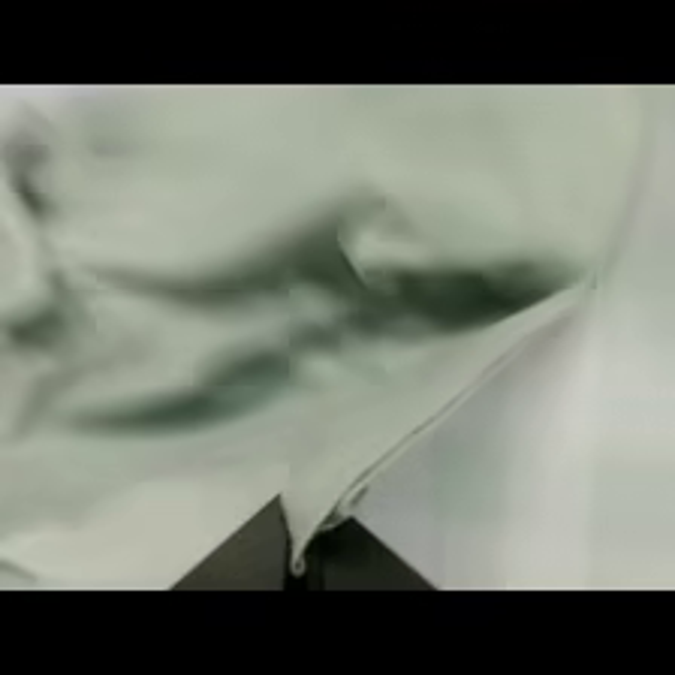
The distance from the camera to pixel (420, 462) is 38.5 cm.
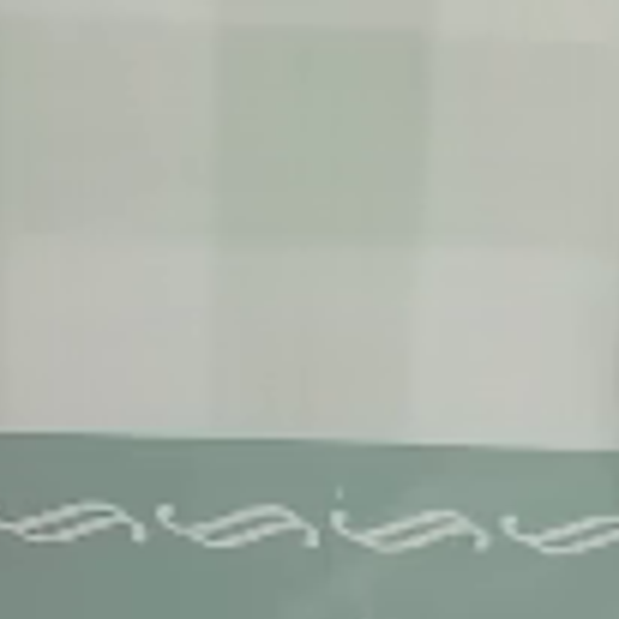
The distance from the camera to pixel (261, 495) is 30.3 cm.
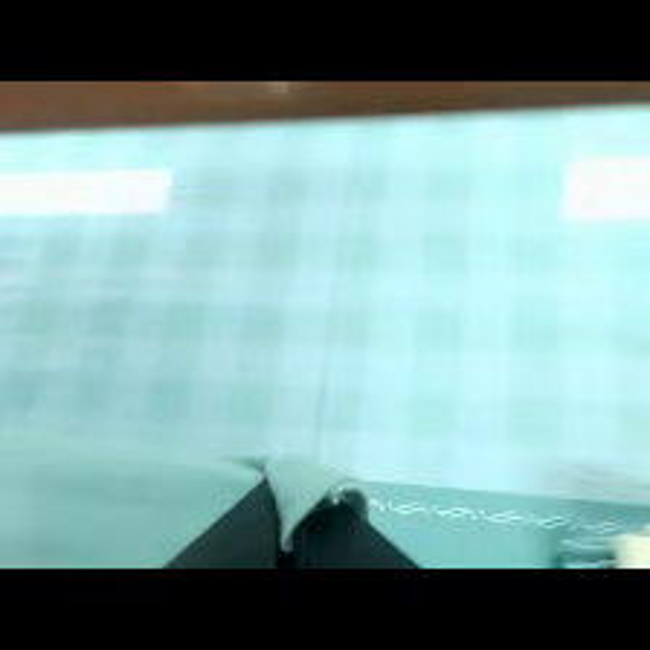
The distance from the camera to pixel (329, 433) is 58.5 cm.
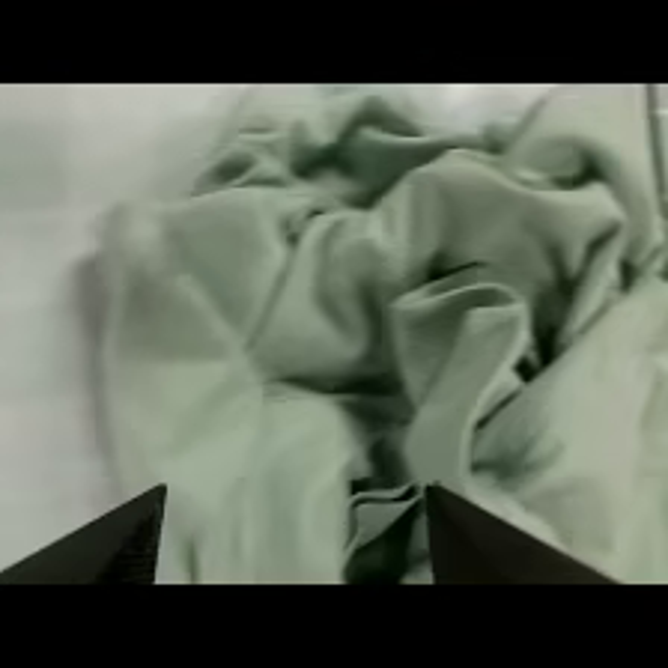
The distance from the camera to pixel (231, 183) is 32.3 cm.
